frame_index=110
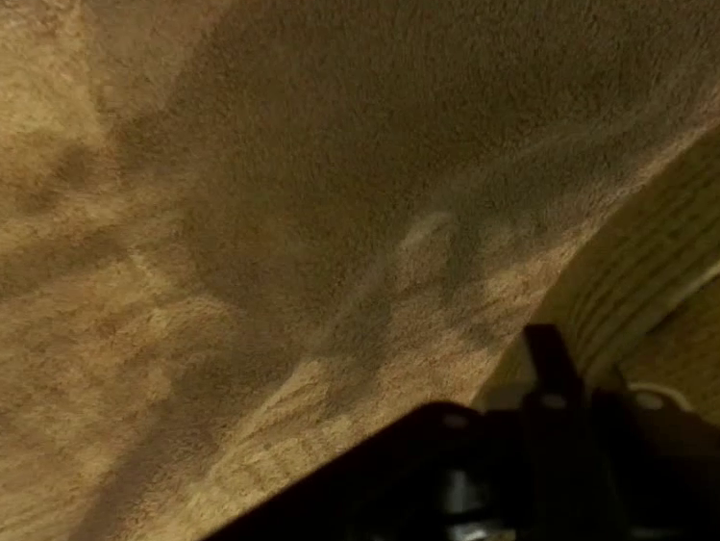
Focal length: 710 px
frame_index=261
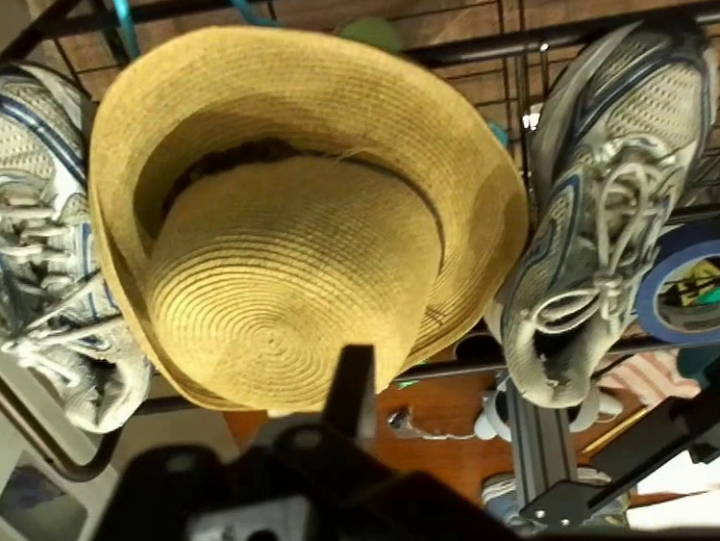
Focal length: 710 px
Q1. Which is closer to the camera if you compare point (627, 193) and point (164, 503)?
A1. point (164, 503)

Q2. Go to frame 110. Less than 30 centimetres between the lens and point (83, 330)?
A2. no

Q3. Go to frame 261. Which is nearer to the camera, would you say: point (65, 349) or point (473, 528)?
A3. Point (473, 528).

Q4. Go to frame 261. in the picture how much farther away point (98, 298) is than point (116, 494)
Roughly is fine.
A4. That's about 39 centimetres.

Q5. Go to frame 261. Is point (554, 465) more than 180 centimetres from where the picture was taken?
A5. no

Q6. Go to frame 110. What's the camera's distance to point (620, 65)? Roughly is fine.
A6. It's 36 centimetres away.

